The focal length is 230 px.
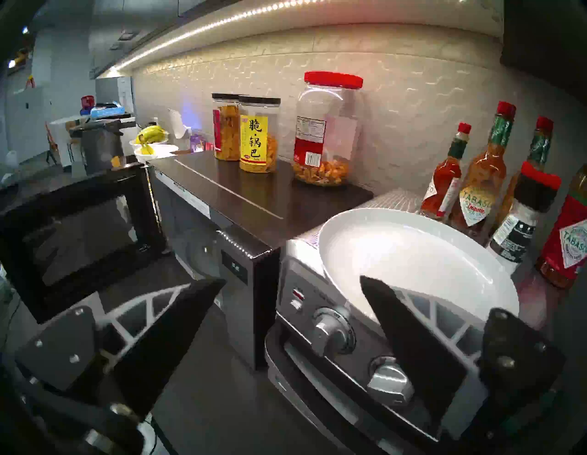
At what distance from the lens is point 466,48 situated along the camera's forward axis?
0.312 meters

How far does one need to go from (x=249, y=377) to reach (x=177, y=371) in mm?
146

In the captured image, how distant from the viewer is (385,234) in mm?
250

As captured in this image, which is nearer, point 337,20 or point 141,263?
point 337,20

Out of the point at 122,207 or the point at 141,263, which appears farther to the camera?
the point at 141,263

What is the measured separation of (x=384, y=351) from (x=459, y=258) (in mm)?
131

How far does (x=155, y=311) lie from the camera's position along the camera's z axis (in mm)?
73

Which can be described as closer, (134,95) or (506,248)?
(506,248)

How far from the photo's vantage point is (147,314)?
7.1cm

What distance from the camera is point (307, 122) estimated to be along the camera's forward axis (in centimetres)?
43.8

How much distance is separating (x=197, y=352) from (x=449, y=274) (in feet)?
1.597

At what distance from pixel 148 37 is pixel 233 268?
542 mm

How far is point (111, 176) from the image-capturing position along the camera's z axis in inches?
19.33

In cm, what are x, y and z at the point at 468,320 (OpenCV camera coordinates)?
(5.8, 3.2, 6.4)

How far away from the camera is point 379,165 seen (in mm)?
517

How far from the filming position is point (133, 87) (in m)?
1.574

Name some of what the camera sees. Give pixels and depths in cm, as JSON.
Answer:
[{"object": "plate", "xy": [410, 254], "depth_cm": 22.7}]

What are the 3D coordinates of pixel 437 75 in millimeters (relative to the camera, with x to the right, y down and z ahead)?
(282, -282, 369)
